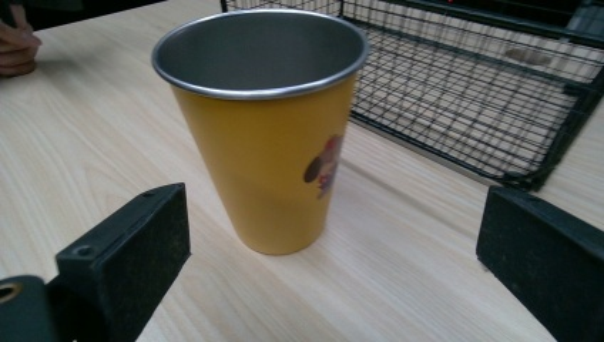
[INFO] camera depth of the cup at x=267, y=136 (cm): 11.1
